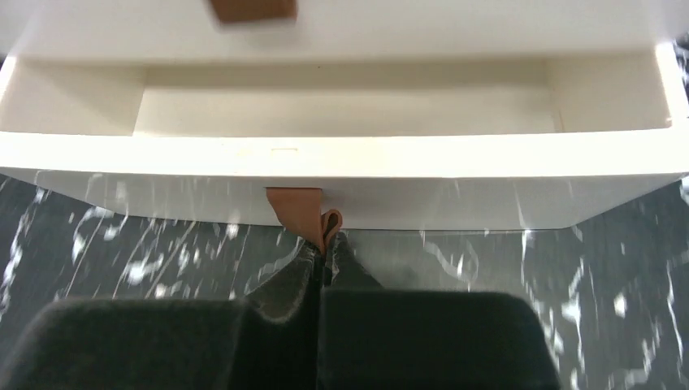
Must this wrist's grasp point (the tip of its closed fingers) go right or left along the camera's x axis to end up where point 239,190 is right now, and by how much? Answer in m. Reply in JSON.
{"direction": "left", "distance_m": 0.031}

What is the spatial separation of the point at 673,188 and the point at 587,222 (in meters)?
0.045

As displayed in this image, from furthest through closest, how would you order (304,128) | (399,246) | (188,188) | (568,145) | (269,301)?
(304,128) > (399,246) > (188,188) > (568,145) > (269,301)

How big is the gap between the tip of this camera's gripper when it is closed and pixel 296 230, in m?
0.020

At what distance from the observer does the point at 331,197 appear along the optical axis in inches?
5.15

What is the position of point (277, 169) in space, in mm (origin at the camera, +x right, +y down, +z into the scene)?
(-22, -9, 113)

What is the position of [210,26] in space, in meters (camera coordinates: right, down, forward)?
(-0.048, -0.061, 0.125)

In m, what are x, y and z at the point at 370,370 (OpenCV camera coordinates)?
(0.002, 0.015, 0.030)

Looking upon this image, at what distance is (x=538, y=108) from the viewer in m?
0.187

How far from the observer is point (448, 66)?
20.1 cm

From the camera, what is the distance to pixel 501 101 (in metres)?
0.191

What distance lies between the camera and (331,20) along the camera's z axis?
0.118m

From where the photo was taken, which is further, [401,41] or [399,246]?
[399,246]

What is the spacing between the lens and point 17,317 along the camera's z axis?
18.8cm

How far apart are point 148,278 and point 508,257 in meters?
0.184

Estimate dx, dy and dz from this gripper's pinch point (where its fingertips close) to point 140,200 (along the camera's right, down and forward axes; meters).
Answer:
(-0.084, -0.017, 0.008)

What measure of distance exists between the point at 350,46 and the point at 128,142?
8.6 centimetres

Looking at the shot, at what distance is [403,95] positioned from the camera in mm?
199

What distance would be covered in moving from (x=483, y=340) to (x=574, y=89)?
181 millimetres

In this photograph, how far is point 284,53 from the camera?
0.137 m

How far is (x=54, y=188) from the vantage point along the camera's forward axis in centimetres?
15.0

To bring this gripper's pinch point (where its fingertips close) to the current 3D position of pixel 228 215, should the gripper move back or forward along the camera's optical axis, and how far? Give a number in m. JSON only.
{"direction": "forward", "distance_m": 0.022}

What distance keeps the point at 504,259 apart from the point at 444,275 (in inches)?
1.17

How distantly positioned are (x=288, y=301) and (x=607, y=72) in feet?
0.518

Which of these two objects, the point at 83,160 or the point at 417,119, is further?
the point at 417,119

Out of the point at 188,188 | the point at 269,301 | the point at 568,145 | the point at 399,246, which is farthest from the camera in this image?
the point at 399,246

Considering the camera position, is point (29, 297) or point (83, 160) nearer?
point (83, 160)
